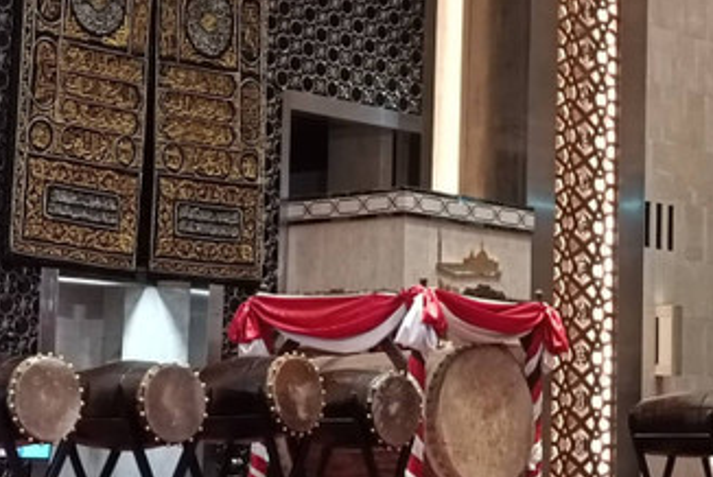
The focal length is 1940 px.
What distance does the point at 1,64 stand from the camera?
10392 millimetres

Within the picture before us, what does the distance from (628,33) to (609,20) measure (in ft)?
0.55

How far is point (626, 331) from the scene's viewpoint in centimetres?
1345

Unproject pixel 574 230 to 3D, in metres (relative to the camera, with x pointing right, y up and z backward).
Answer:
(1.50, 0.05, -13.38)

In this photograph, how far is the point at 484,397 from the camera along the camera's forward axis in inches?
385

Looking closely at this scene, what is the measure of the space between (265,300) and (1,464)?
1.70 metres

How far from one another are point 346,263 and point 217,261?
0.75 meters

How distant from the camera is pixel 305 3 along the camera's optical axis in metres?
12.1

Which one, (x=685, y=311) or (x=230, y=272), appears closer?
(x=230, y=272)

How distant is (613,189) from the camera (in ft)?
44.6

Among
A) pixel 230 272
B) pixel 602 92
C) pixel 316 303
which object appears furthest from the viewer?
pixel 602 92

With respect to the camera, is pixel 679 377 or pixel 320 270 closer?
pixel 320 270

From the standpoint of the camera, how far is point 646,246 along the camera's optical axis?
13.9 metres

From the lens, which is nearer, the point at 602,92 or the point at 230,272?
the point at 230,272

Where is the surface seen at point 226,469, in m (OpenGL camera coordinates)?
(-0.60, -1.07, -8.96)

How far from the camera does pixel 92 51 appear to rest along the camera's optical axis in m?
10.7

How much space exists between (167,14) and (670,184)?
461cm

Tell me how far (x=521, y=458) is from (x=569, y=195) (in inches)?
151

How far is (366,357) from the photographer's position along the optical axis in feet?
34.2

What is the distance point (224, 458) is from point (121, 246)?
221 centimetres

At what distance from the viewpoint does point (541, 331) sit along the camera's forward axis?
10008mm

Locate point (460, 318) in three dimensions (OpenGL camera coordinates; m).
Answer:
(0.51, -0.39, -9.47)

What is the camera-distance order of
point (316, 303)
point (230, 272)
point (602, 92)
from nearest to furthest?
point (316, 303)
point (230, 272)
point (602, 92)
